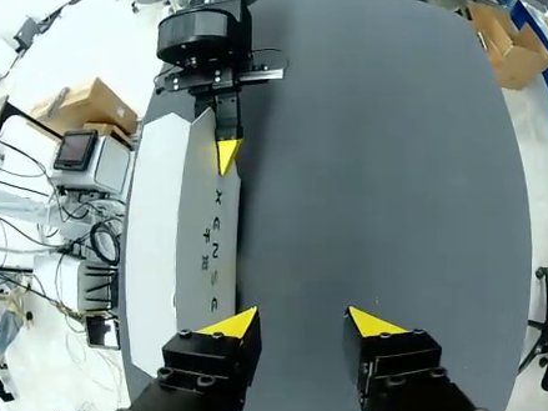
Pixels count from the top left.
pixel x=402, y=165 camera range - 34.8cm.
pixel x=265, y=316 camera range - 32.6cm.
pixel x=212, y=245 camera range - 24.3cm.
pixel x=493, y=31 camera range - 87.3cm.
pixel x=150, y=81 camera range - 139.6cm.
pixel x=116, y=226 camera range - 106.7cm.
